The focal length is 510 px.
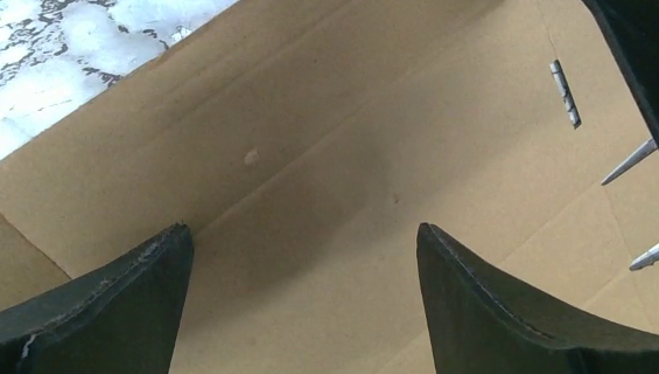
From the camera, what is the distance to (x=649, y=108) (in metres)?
0.112

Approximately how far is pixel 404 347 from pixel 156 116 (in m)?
0.125

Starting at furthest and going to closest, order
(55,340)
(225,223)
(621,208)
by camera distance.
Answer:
(621,208), (225,223), (55,340)

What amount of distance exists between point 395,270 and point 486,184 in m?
0.048

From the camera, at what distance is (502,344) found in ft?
0.262

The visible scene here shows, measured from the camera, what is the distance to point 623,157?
21.6cm

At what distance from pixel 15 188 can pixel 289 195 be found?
0.076 metres

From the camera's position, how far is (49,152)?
134 millimetres

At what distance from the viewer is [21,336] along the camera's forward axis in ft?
0.228

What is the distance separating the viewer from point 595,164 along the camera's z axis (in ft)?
0.689

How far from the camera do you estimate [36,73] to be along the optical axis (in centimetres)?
12.8

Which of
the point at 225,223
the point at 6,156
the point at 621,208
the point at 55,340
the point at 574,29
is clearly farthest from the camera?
the point at 621,208

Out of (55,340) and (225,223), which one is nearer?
(55,340)

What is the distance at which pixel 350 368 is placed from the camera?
0.622 feet

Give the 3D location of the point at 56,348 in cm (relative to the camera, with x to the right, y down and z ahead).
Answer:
(-3.9, 2.3, 7.3)

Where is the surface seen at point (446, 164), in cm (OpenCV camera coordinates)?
(4.2, -0.8, 18.2)

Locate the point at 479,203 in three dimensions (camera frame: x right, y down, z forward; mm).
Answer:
(57, 6, 193)

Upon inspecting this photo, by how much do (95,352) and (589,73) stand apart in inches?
7.64

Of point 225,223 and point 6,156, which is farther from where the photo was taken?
point 225,223

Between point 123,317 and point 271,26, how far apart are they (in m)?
0.090

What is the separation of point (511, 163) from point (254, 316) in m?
0.110

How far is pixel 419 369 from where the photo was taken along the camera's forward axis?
0.202 m

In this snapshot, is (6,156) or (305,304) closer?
(6,156)
